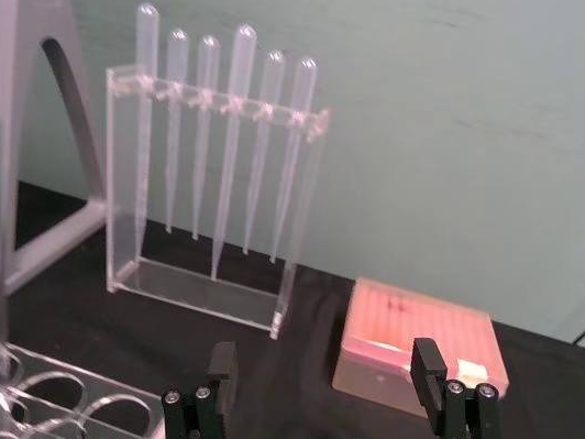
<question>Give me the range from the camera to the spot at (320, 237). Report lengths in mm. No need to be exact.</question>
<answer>804</answer>
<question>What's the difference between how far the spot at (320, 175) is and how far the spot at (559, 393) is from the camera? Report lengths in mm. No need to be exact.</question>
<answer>369</answer>
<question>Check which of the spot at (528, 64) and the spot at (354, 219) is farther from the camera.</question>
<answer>spot at (354, 219)</answer>
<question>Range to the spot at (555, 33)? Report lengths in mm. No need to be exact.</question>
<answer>573</answer>
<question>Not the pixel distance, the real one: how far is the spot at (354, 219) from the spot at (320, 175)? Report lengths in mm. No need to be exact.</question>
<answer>100</answer>
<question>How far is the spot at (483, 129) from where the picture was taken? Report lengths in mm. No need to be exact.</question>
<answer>649</answer>
